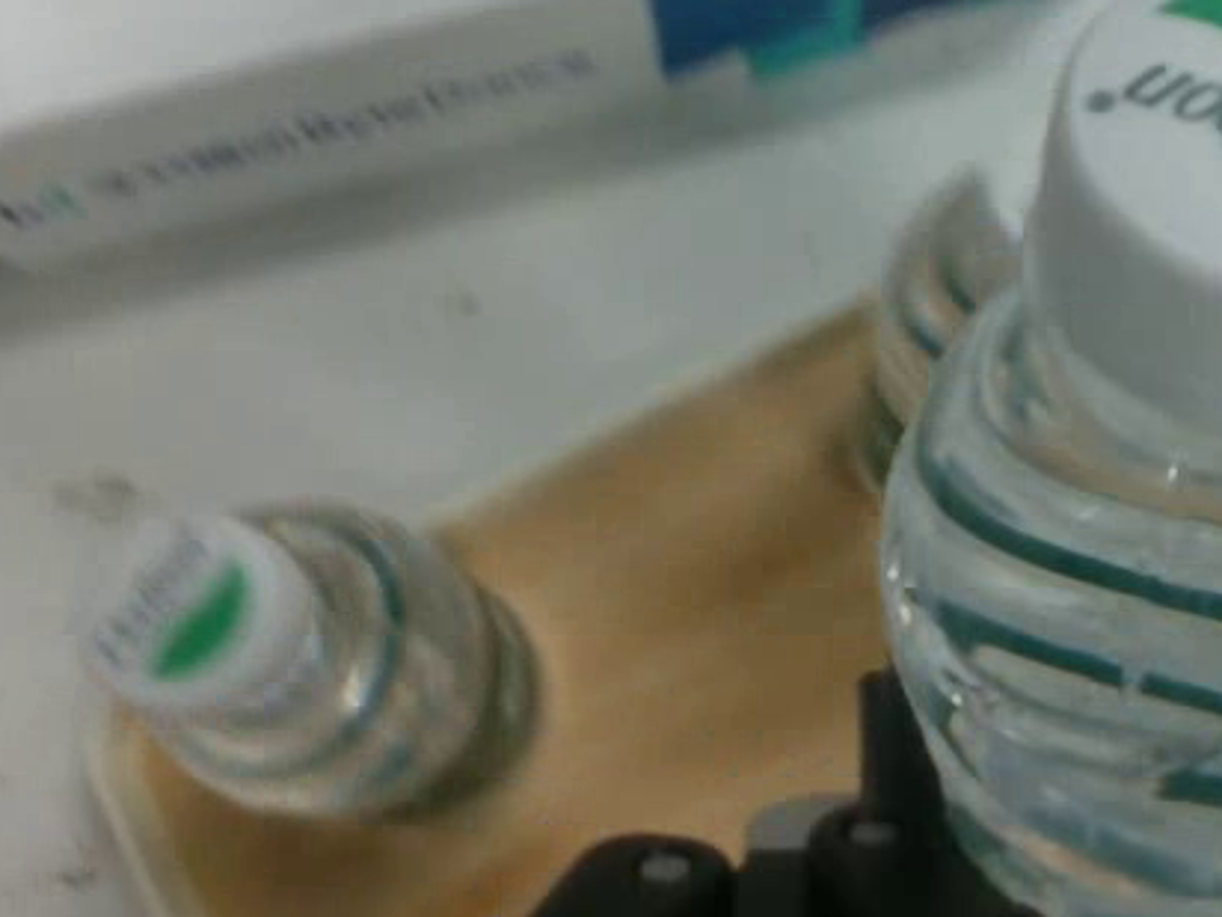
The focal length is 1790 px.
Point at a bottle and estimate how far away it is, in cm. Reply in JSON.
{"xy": [304, 651], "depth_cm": 30.5}
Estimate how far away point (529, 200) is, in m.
0.492
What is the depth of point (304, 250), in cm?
48.8
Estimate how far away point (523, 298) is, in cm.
48.6
